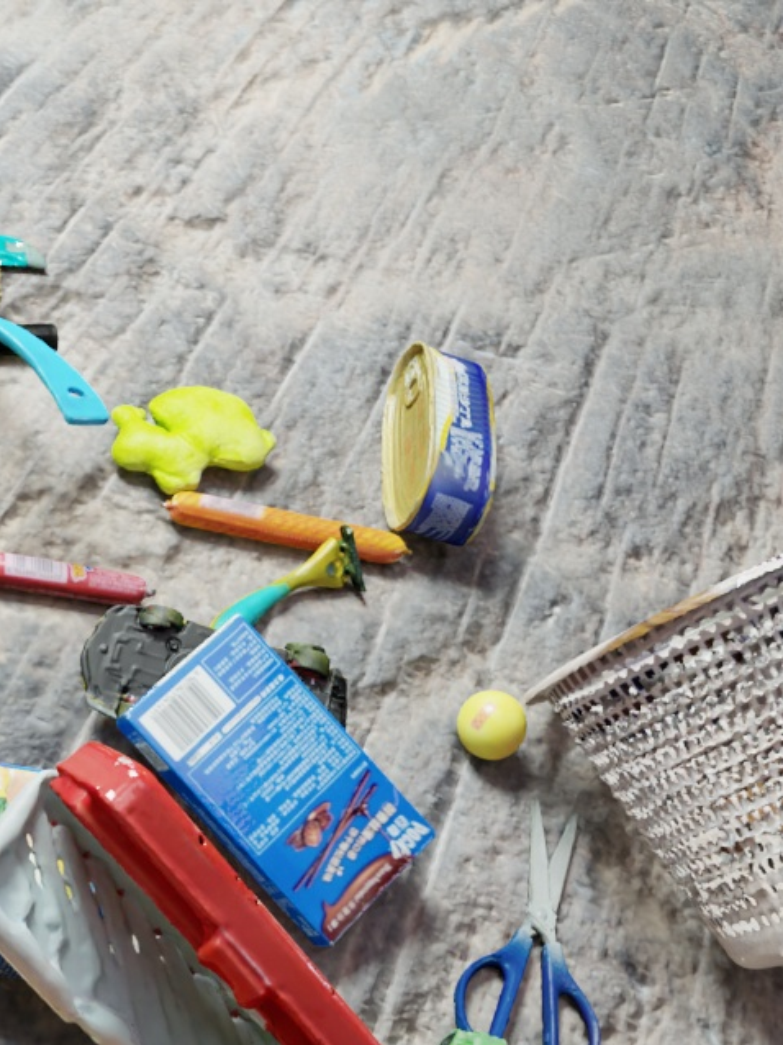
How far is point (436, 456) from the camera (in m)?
0.954
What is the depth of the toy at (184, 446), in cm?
93.6
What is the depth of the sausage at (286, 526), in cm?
92.3
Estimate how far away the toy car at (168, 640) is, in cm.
81.4
